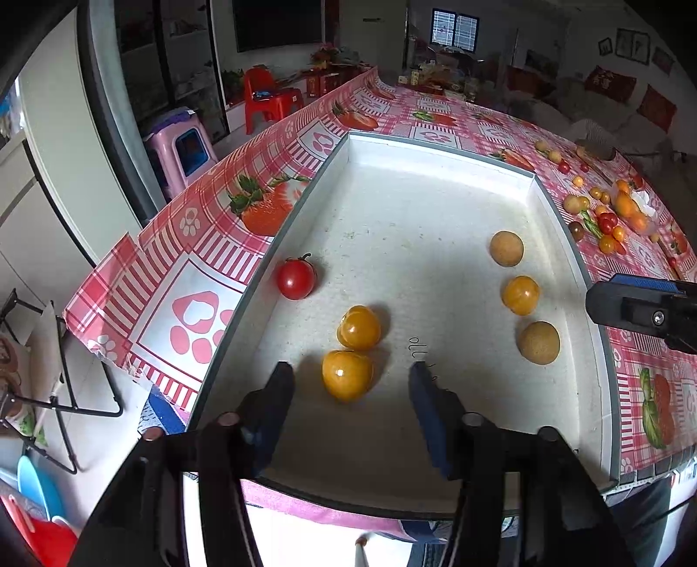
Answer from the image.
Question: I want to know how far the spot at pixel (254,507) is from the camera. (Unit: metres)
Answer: 0.095 m

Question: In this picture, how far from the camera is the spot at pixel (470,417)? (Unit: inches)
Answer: 2.7 in

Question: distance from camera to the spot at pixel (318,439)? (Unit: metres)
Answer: 0.112 m

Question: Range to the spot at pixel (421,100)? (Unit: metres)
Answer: 0.485 m

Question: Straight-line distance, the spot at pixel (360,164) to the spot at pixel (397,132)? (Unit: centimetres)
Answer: 13.8 cm

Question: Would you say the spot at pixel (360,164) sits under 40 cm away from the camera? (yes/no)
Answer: yes

